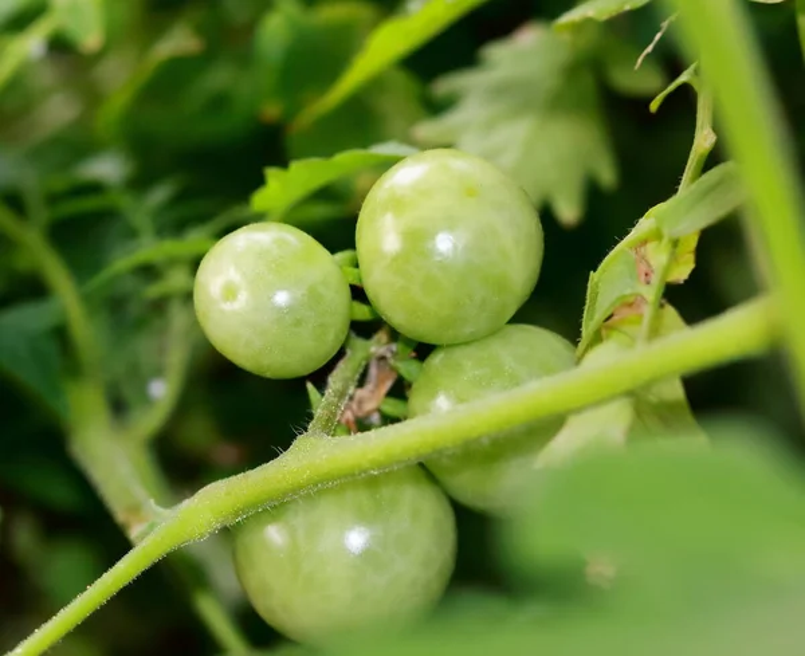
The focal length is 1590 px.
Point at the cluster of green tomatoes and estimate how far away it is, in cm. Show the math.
Location: (424, 295)
Opposite edges: (328, 637), (440, 150)
Size in the image = sqrt((440 - 328)^2 + (637 - 150)^2) = 500 px
Actual size: about 5.3 cm
Distance from the camera = focal length * actual size / size in the image = 1590 * 5.3 / 500 = 16.9 cm
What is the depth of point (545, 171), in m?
0.233
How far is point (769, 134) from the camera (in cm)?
12.3
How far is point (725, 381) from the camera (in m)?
0.264
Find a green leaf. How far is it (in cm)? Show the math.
Location: (530, 118)
Opposite edges: (476, 67), (608, 188)
Size in the image = sqrt((608 - 476)^2 + (188 - 67)^2) = 179 px
Actual size: about 2.7 cm
Distance from the camera = focal length * actual size / size in the image = 1590 * 2.7 / 179 = 24.0 cm
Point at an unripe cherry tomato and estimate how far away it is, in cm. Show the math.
Location: (348, 554)
Opposite edges: (243, 586), (455, 527)
Size in the image = sqrt((455 - 243)^2 + (586 - 527)^2) = 220 px
Actual size: about 2.4 cm
Distance from the camera = focal length * actual size / size in the image = 1590 * 2.4 / 220 = 17.3 cm
